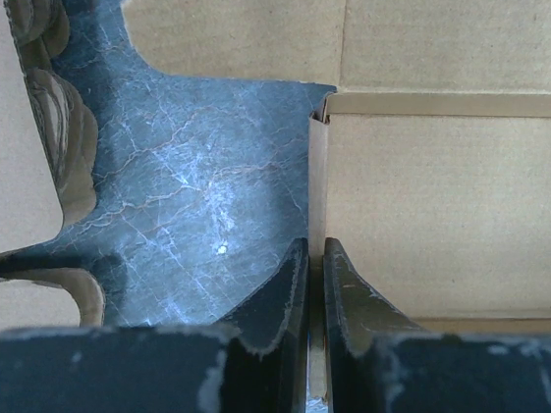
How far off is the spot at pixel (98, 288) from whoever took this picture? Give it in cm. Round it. 17 cm
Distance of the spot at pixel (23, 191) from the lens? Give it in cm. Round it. 15 cm
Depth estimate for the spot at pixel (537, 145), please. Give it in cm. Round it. 16 cm
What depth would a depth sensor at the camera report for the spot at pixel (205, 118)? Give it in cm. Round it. 17 cm
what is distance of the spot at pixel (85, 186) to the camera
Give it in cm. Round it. 17 cm
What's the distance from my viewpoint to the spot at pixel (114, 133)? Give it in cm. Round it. 18 cm
